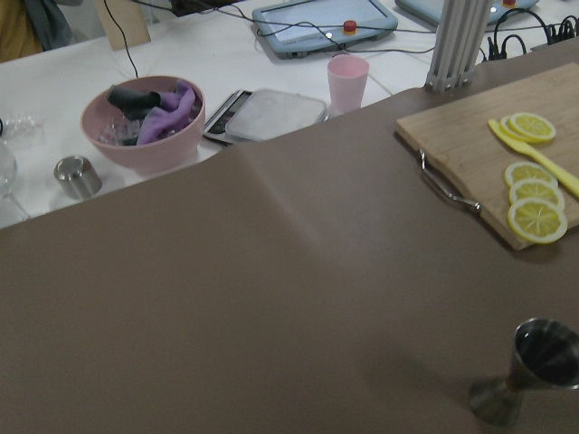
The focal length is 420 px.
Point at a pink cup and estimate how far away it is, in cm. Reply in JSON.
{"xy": [348, 70], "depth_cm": 76.3}
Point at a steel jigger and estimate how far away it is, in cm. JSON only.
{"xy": [545, 352], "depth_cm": 28.9}
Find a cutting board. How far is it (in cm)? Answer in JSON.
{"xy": [455, 137], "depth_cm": 54.6}
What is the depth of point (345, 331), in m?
0.404
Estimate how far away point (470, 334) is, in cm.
39.6
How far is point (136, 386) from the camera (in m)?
0.381
